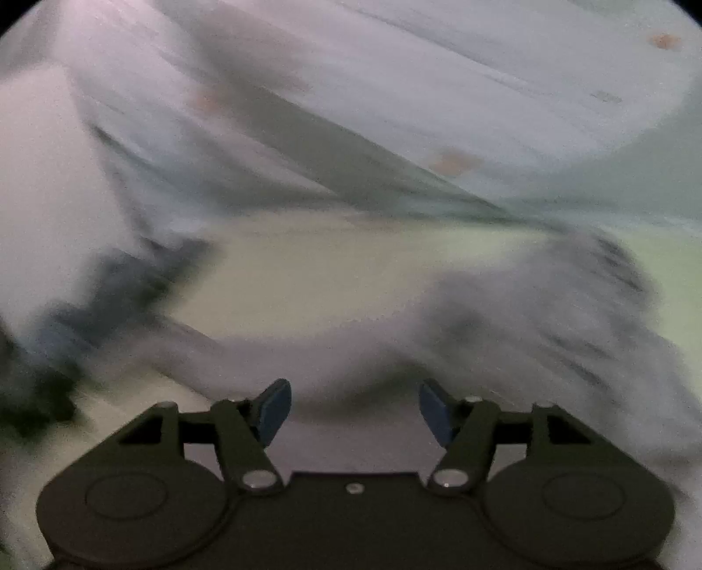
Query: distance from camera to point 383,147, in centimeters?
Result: 45.0 cm
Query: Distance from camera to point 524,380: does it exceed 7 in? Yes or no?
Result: Yes
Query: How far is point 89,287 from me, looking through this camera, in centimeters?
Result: 48.1 cm
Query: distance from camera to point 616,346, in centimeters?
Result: 25.4 cm
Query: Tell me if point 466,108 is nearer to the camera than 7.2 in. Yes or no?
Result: No
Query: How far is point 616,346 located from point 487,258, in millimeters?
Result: 222 mm
